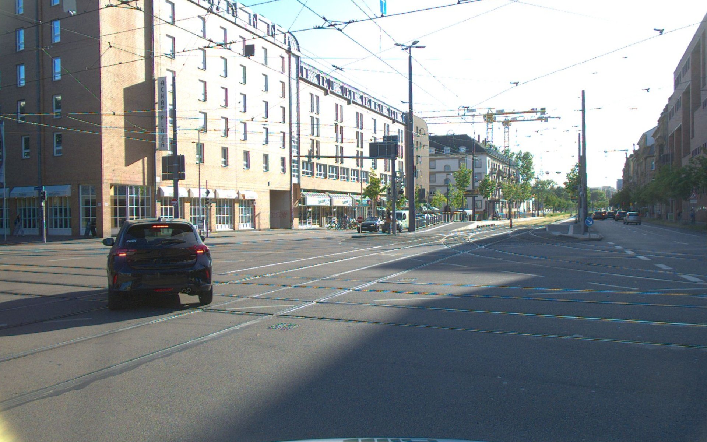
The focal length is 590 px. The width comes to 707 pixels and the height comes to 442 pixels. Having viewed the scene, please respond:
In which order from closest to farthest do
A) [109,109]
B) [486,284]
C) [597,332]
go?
1. [597,332]
2. [486,284]
3. [109,109]

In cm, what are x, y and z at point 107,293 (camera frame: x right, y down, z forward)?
(-456, 130, 1075)

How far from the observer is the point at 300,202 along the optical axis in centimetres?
7462

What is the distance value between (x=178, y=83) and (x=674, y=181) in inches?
1900

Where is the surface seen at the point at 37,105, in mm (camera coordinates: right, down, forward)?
(-25520, -8406, 47093)

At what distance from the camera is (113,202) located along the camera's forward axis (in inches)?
2047

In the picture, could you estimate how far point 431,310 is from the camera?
8813mm

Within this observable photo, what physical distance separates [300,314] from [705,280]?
890 cm

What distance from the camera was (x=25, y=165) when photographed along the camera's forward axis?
1884 inches

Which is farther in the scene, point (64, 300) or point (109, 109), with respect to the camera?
point (109, 109)

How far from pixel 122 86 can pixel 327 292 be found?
132ft

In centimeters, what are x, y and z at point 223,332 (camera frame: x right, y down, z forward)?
(-166, 133, 726)

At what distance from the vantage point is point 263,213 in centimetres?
6433

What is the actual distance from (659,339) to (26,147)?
51.9 m

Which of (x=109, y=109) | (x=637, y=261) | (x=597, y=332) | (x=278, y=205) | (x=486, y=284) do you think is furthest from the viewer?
(x=278, y=205)

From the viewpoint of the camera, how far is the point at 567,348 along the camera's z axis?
6.40 m

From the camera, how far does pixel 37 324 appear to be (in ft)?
25.5

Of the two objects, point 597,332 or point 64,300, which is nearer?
point 597,332

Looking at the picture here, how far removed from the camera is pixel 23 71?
48.1 meters

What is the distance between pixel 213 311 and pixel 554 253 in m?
14.1

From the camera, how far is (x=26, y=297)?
10079 mm

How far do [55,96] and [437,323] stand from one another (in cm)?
4694

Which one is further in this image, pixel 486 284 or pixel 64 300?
pixel 486 284
